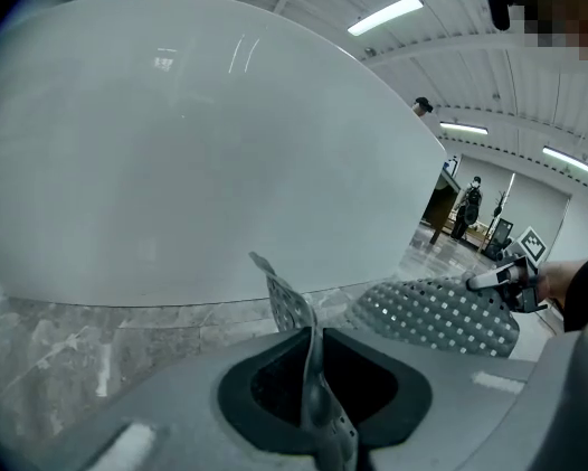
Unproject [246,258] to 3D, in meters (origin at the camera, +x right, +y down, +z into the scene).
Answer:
(-0.099, 0.048, 0.345)

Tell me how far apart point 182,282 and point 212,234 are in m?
0.125

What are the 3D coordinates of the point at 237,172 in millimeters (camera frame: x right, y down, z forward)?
(-93, -102, 266)

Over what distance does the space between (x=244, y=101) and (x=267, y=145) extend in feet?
0.257

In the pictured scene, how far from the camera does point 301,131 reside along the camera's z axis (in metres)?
0.271

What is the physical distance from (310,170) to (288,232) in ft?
0.430

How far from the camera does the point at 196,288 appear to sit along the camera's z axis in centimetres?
32.5

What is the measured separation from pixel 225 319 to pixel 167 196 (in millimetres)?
261

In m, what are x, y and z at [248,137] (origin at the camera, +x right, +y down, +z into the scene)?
(-0.073, -0.154, 0.247)

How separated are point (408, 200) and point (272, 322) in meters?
0.545

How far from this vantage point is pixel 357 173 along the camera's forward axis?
354 mm

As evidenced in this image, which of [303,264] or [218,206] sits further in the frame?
[303,264]

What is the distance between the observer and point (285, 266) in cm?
39.4

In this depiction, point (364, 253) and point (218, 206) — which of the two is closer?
point (218, 206)

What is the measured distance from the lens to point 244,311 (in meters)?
0.360

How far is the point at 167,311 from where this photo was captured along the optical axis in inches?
11.88

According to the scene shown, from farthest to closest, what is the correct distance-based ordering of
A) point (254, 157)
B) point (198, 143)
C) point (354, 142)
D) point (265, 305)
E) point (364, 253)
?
point (364, 253), point (265, 305), point (354, 142), point (254, 157), point (198, 143)

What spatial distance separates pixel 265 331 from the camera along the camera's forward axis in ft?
1.056

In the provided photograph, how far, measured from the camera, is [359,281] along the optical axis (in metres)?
0.563

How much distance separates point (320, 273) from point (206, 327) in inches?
12.12

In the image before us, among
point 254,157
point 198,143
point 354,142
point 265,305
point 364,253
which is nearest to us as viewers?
point 198,143

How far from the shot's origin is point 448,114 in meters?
2.390
